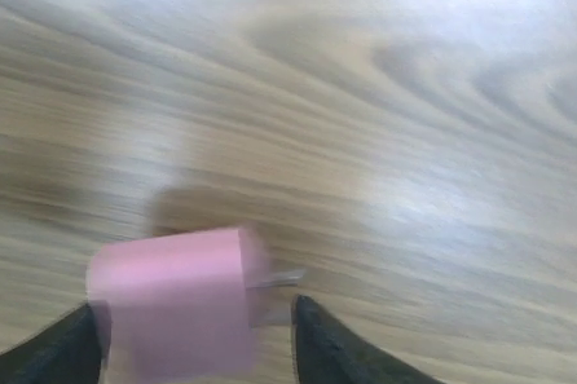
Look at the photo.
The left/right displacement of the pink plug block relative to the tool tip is 0.006 metres to the left.
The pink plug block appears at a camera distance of 0.139 metres.
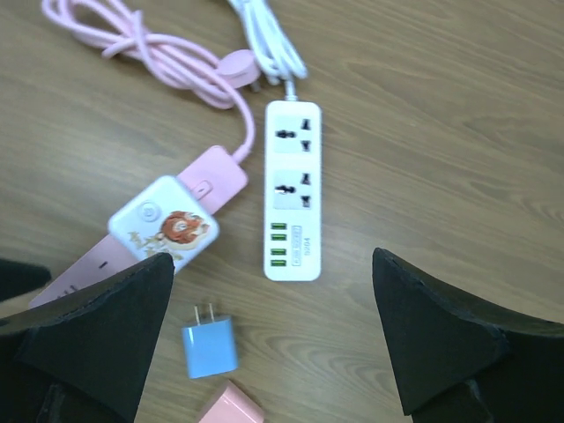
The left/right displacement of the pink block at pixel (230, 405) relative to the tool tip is 0.038 metres to the left.
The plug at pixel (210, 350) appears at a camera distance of 0.283 metres.
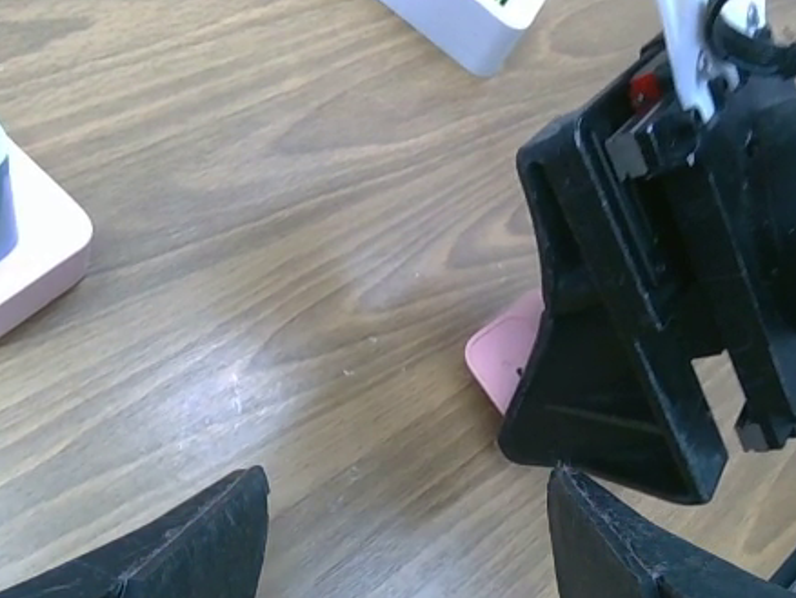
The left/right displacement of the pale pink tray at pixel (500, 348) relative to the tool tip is 0.028 metres to the right.
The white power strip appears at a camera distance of 0.280 metres.
